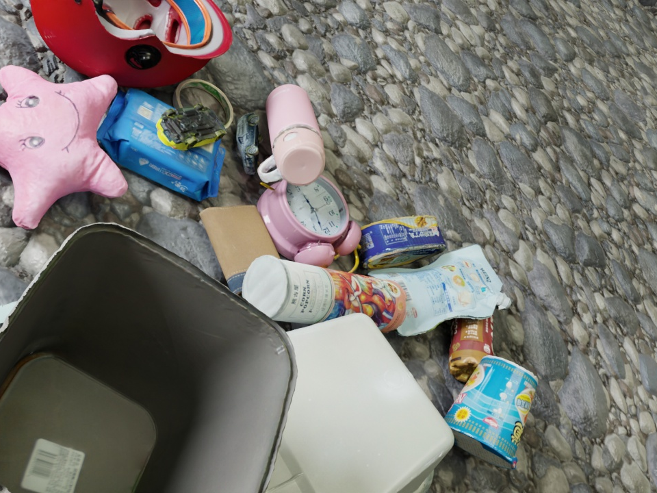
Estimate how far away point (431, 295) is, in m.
0.84
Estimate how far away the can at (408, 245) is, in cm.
87.6
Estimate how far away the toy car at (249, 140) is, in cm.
83.8
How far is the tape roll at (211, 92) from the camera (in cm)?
84.5
